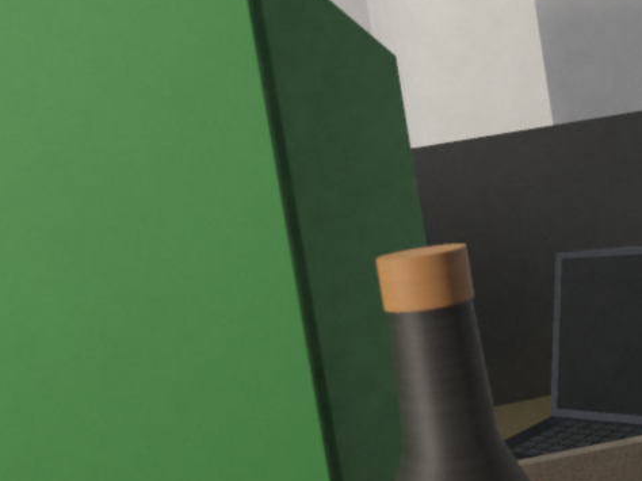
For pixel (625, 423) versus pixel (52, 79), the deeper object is pixel (625, 423).
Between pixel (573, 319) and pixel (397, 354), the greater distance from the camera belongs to pixel (573, 319).
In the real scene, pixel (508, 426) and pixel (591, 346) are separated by 14.7 centimeters, point to point.
